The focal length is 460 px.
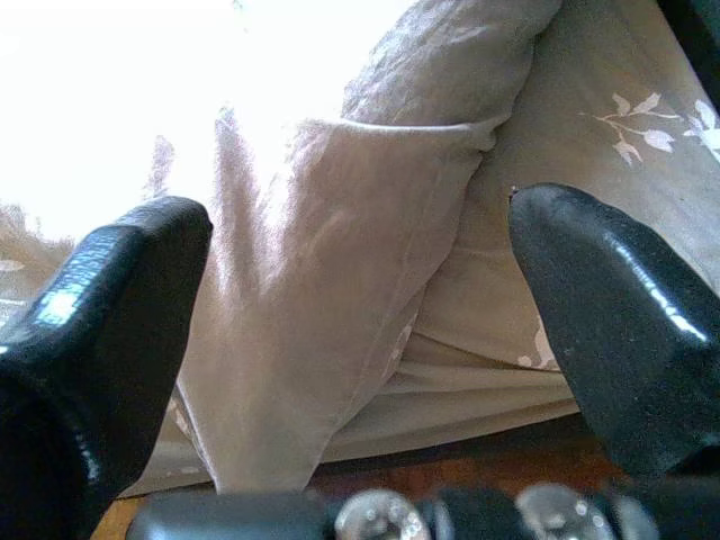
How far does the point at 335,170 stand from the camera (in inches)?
7.51

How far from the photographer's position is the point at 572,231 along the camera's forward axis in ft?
0.245

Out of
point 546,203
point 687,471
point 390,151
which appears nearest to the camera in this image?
point 687,471

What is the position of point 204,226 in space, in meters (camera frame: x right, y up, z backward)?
(-0.034, 0.008, -0.097)

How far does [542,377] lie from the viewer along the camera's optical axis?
278mm

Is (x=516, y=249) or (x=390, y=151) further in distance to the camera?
(x=390, y=151)

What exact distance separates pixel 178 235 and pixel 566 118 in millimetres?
302

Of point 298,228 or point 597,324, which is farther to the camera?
point 298,228

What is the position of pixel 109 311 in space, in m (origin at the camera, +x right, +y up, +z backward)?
(-0.034, -0.006, -0.059)

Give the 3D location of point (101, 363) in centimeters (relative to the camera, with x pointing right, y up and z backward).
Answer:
(-3.4, -1.3, -5.8)

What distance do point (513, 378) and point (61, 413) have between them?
0.885 ft

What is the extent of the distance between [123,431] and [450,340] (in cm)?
23.7

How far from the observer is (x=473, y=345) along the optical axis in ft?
0.918

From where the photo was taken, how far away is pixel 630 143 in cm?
29.8

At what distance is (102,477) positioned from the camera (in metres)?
0.061

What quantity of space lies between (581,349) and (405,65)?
0.157 m

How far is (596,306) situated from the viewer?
2.74 inches

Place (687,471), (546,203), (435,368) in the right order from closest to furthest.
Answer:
(687,471) < (546,203) < (435,368)

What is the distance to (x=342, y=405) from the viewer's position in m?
0.269

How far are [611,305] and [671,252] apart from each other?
0.011 metres

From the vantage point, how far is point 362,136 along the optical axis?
7.35 inches

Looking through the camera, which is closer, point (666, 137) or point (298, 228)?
point (298, 228)

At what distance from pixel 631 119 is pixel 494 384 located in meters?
0.205
